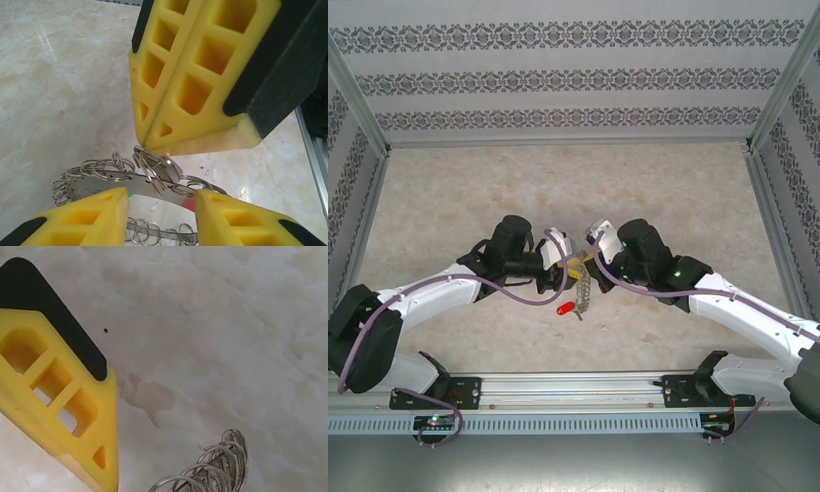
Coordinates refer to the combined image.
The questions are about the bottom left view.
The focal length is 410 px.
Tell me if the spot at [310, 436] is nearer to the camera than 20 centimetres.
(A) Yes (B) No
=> B
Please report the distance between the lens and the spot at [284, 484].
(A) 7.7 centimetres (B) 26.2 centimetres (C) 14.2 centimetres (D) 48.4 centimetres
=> B
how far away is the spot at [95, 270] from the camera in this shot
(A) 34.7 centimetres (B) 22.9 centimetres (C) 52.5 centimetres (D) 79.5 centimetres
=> A
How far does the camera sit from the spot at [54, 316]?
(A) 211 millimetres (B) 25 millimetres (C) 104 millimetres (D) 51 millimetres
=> C
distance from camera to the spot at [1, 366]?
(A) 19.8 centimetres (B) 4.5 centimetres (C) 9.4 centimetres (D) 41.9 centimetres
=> C
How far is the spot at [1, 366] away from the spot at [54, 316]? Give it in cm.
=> 2.0 centimetres
